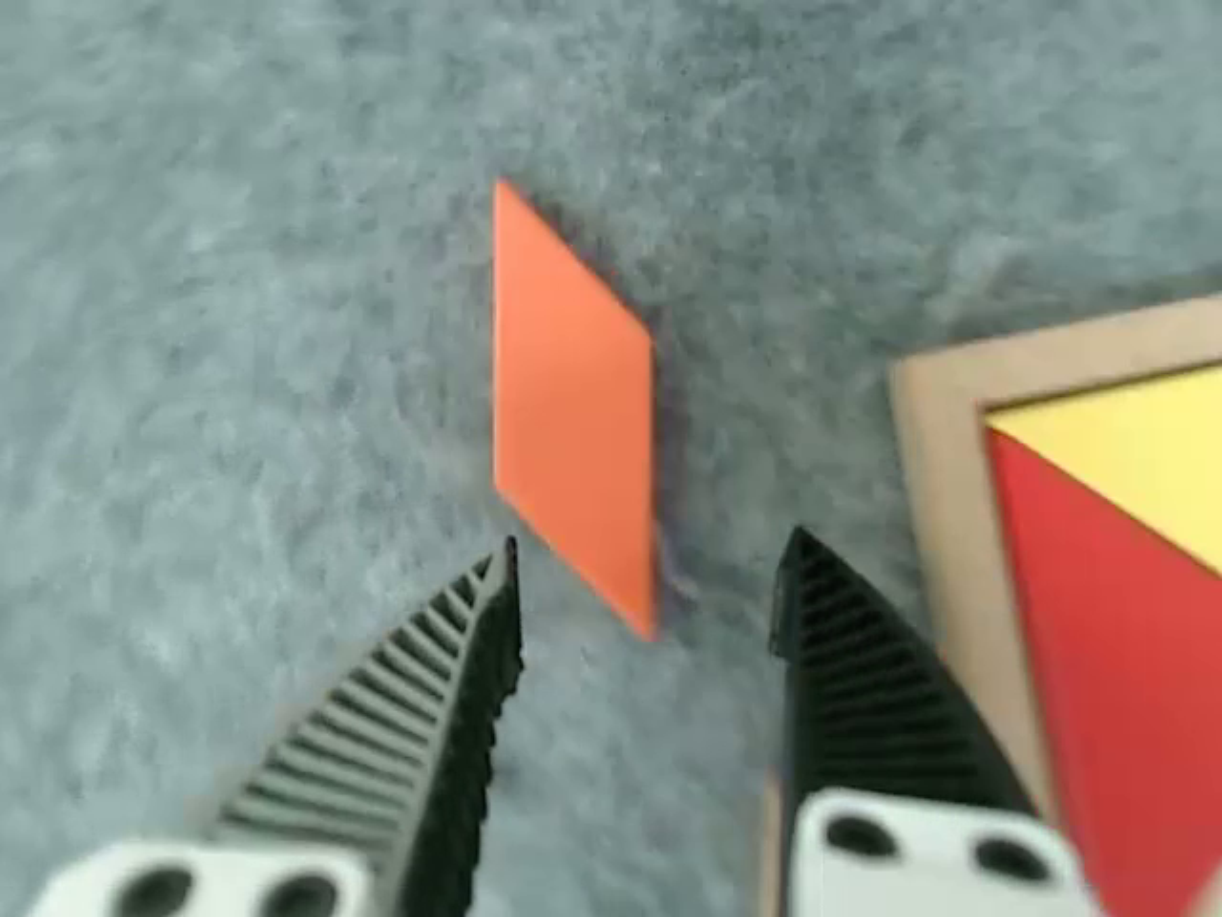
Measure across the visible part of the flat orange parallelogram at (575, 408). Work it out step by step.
True size ≈ 2.8 cm
Edges: (492, 411), (654, 407)
Size in the image = sqrt((654 - 492)^2 + (411 - 407)^2) = 162 px
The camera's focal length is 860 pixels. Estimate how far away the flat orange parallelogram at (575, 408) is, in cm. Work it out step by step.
Distance from the camera = focal length * true size / size in the image = 860 * 2.8 / 162 = 14.9 cm
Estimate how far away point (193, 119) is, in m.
0.16
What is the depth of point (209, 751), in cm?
15.0
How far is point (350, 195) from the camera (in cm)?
15.6
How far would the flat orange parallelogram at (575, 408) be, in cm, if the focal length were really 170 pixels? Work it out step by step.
Distance from the camera = focal length * true size / size in the image = 170 * 2.8 / 162 = 2.9 cm
